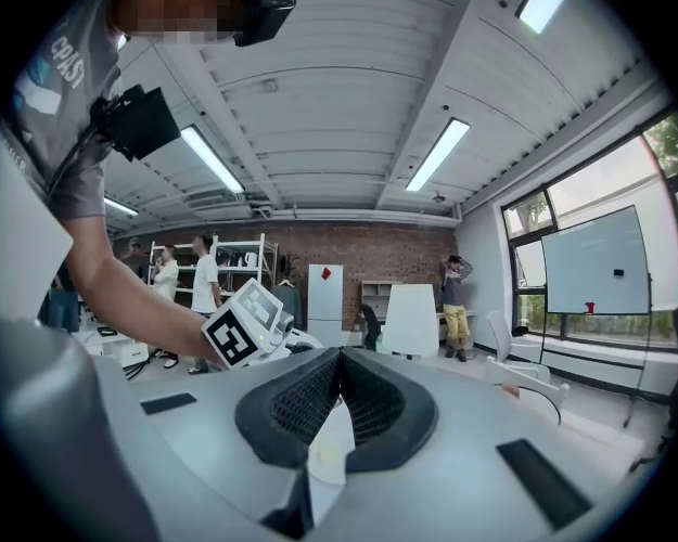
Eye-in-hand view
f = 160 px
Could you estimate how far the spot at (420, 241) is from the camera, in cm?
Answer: About 311.5 cm
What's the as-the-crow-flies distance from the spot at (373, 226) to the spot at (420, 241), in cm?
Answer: About 101.5 cm
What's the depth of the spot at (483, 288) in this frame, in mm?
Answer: About 2403 mm
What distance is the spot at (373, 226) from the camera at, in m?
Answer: About 3.133 m
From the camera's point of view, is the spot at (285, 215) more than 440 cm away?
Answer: No
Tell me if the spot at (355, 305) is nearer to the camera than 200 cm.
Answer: No
